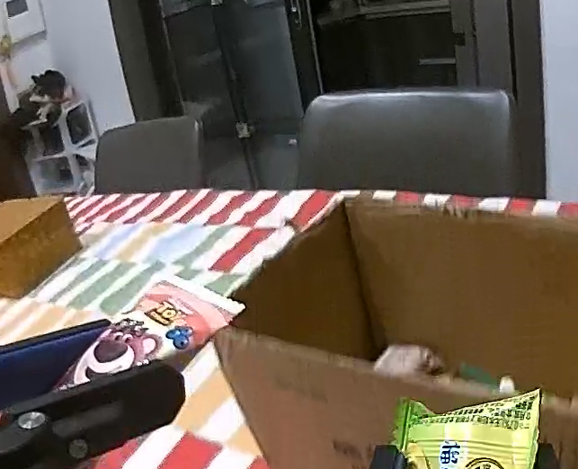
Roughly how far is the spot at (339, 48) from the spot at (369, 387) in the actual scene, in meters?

Straight line: 3.622m.

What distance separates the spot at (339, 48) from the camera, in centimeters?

Its depth is about 358.5cm.

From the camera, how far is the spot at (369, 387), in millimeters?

About 218mm from the camera.

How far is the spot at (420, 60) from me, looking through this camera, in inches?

136.2in, roughly.

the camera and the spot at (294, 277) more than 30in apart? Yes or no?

no

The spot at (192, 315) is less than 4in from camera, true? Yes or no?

no

